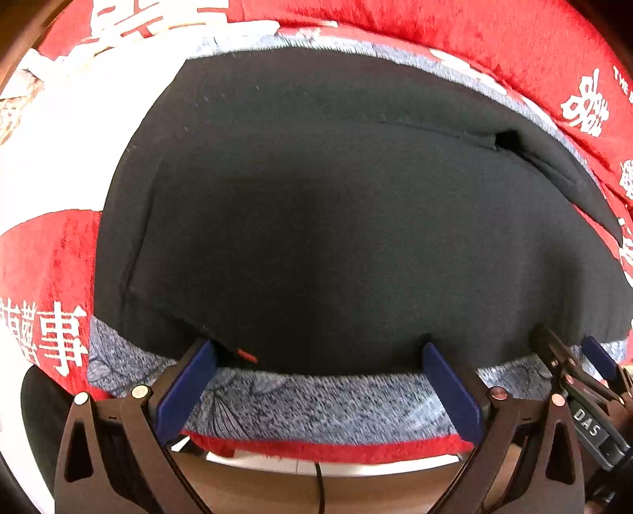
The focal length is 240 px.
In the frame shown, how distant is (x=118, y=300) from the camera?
0.359 ft

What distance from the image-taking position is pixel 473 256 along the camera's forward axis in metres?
0.116

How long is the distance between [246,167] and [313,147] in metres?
0.038

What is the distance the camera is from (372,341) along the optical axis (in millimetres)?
108

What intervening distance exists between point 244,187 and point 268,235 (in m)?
0.031

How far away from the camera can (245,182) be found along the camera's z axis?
12.0 cm

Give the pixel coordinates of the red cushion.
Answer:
(47, 260)

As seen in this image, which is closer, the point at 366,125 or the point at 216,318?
the point at 216,318

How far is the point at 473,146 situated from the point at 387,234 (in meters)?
0.097

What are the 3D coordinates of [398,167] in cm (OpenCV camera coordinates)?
(4.5, -5.7, 12.2)

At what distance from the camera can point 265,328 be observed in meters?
0.107

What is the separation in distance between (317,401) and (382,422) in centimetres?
3.8

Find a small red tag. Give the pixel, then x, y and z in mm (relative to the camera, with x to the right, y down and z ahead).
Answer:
[245, 354], at (-33, 40, 105)

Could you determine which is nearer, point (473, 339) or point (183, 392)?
point (183, 392)

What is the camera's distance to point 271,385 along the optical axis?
0.337 feet

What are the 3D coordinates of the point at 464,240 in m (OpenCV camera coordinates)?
(0.081, -0.016, 0.117)

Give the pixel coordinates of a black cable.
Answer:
(320, 486)

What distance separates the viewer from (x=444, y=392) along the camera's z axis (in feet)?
0.262

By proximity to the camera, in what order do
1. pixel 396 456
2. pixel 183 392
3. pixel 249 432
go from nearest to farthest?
1. pixel 183 392
2. pixel 249 432
3. pixel 396 456

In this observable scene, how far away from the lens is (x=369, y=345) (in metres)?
0.108
